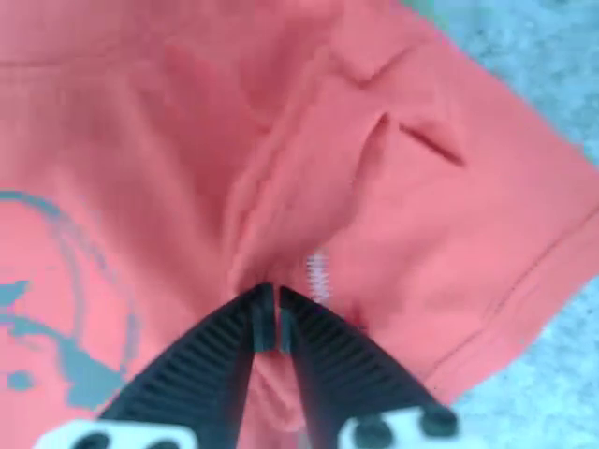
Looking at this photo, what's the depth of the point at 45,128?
134 mm.
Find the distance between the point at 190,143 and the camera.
131 mm.
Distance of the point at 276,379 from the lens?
140 mm.
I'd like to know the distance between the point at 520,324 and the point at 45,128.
167 mm.
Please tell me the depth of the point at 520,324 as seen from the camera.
143 mm.
